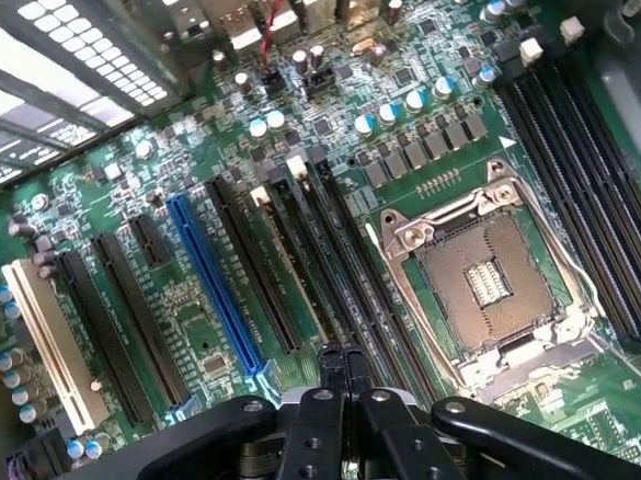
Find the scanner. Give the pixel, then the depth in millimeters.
I don't see any scanner in this image.
